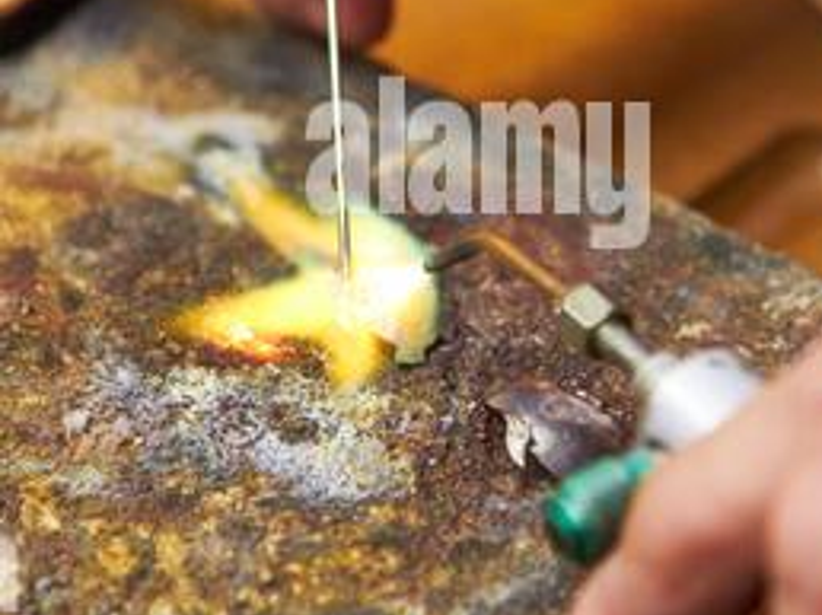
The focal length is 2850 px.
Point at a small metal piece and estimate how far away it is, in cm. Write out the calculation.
Location: (552, 428)
Opposite edges: (489, 406), (613, 450)
Size in pixels = sqrt((613 - 489)^2 + (450 - 406)^2) = 132 px
Actual size: about 2.3 cm
Distance from the camera = focal length * actual size / size in pixels = 2850 * 2.3 / 132 = 49.7 cm
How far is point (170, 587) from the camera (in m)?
0.482
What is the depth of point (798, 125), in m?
0.664
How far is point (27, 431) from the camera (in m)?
0.508
